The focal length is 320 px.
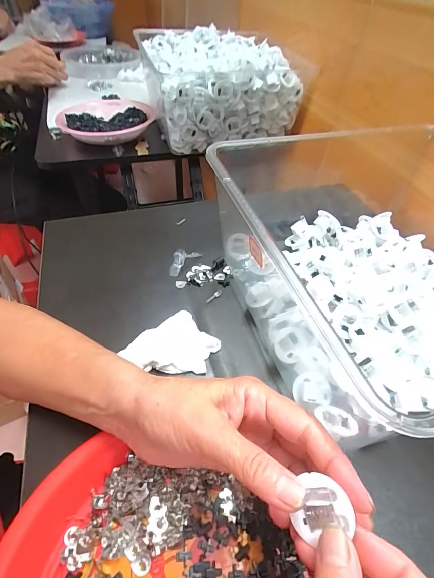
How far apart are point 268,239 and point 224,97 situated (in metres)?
0.454

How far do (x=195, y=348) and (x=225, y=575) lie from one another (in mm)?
179

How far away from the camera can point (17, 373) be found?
255 millimetres

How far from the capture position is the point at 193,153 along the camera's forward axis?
0.646 metres

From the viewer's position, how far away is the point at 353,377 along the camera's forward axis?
0.279m

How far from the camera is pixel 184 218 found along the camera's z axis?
48.4 centimetres

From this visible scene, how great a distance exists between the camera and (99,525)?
221mm

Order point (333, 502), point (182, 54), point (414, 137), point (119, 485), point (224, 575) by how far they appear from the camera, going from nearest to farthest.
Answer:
point (333, 502)
point (224, 575)
point (119, 485)
point (414, 137)
point (182, 54)

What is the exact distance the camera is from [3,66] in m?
0.676

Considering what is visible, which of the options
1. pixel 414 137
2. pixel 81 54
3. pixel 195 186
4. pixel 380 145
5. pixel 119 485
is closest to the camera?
pixel 119 485

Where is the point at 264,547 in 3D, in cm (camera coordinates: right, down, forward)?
(3.3, 17.7, 21.7)

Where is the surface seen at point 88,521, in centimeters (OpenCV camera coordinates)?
(-9.1, 16.4, 22.3)

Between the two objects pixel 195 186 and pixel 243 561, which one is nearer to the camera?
pixel 243 561

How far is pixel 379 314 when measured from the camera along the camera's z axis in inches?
12.19

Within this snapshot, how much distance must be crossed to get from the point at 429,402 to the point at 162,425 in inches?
9.13

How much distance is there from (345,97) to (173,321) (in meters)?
0.523

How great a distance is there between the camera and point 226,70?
0.552 meters

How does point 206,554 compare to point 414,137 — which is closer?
point 206,554

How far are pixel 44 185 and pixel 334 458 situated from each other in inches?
45.30

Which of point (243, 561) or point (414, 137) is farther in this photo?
point (414, 137)

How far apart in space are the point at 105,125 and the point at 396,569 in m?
0.760

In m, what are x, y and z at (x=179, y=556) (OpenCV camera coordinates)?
(-0.025, 0.179, 0.213)

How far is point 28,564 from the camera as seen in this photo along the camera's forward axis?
201mm
